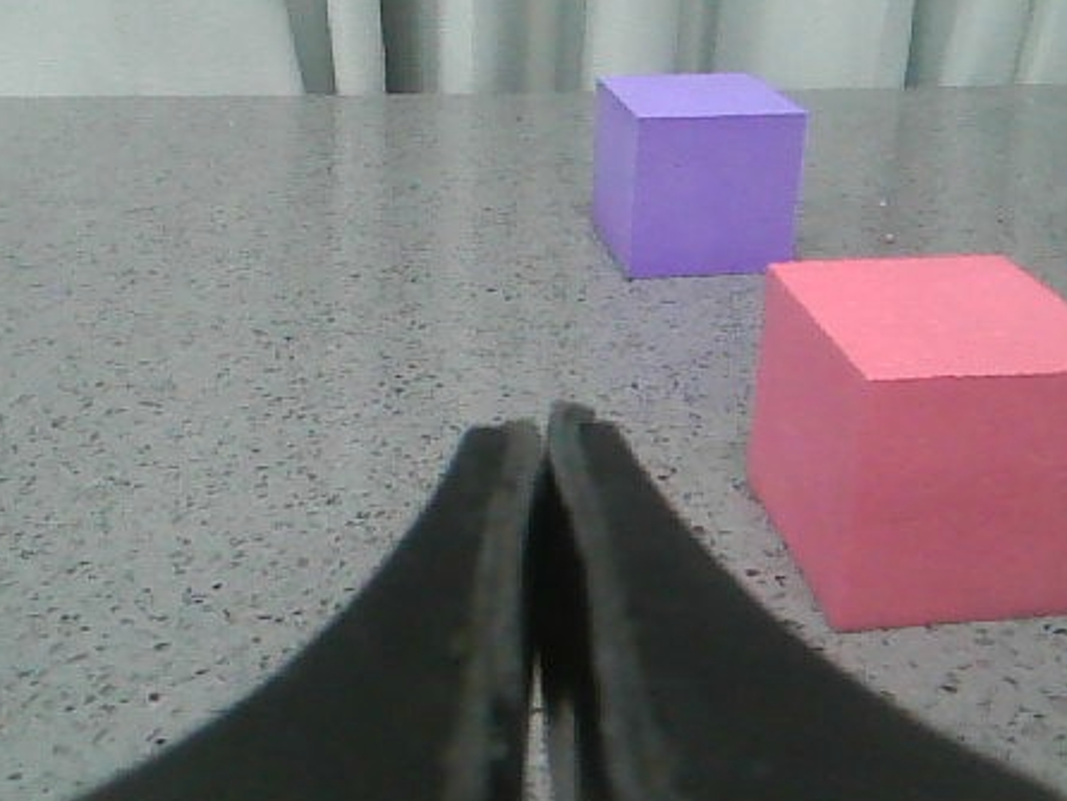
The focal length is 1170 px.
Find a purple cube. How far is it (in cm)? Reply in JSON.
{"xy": [697, 151], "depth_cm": 39.9}
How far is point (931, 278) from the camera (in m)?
0.270
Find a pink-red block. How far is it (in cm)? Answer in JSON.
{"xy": [948, 436], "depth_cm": 23.0}
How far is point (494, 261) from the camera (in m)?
0.425
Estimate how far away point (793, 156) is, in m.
0.406
